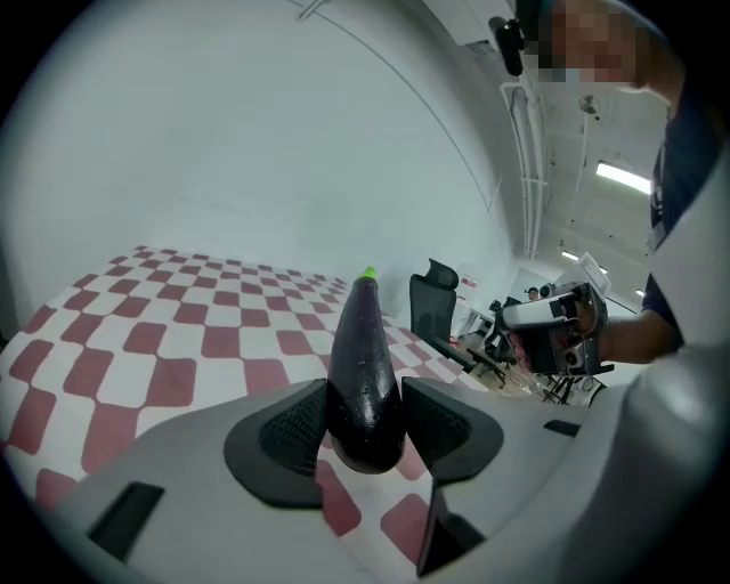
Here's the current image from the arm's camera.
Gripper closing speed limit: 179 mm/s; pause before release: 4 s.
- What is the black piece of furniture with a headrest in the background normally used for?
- Sitting on
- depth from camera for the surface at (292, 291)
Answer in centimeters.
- 57.9 centimeters
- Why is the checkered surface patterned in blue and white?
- It isn't; it's dark red and white.
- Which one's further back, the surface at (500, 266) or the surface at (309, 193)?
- the surface at (500, 266)
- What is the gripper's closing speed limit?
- 179 mm/s
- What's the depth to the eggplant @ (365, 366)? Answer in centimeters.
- 10.3 centimeters
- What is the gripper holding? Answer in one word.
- Eggplant
